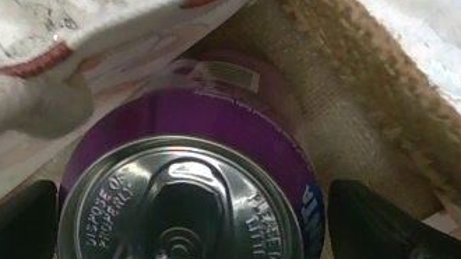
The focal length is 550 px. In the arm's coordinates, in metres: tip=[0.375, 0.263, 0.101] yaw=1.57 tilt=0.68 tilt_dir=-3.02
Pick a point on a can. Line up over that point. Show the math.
Can: pixel (193, 227)
Spot straight below the gripper: (194, 189)
Gap right in the picture ≈ 0.004 m
Gap up in the picture ≈ 0.003 m
Picture right, in the arm's axes = (cos(yaw), sin(yaw)) = (cos(1.57), sin(1.57)) = (0.001, 1.000)
Picture up, in the arm's axes = (-sin(yaw), cos(yaw)) = (-1.000, 0.001)
Move = gap right × picture right + gap up × picture up = 0.004 × (0.001, 1.000) + 0.003 × (-1.000, 0.001) = (-0.003, 0.004) m
Goal = tip + move = (0.375, 0.263) + (-0.003, 0.004) = (0.372, 0.267) m
Length of the move = √((-0.003)² + 0.004²) = 0.005 m
Lined up already (within 0.02 m)? 0.005 < 0.02, so yes
